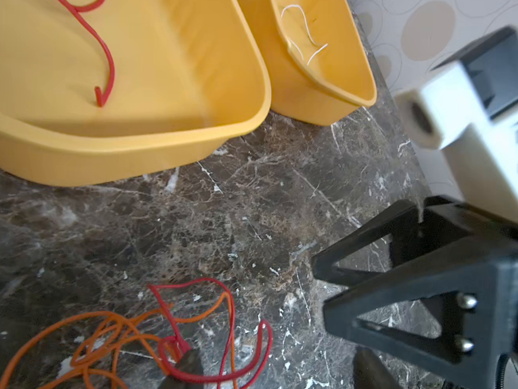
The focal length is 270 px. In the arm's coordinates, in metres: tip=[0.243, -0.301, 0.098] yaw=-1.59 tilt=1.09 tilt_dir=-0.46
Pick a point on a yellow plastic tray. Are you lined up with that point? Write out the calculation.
Yellow plastic tray: pixel (0, 54)
Where the gripper would land if it went straight down: (177, 363)
Offset right in the picture ~ -0.122 m
Offset up in the picture ~ 0.138 m
Picture right, in the arm's axes = (cos(yaw), sin(yaw)) = (cos(-1.59), sin(-1.59)) = (-0.019, -1.000)
Picture up, in the arm's axes = (-sin(yaw), cos(yaw)) = (1.000, -0.019)
Move = offset right * picture right + offset up * picture up = -0.122 * (-0.019, -1.000) + 0.138 * (1.000, -0.019) = (0.140, 0.119) m
New position = tip + move = (0.243, -0.301) + (0.140, 0.119) = (0.383, -0.182) m
Length of the move = sqrt(0.140**2 + 0.119**2) = 0.184 m
Lined up (within 0.02 m)? 0.184 >= 0.02, so no
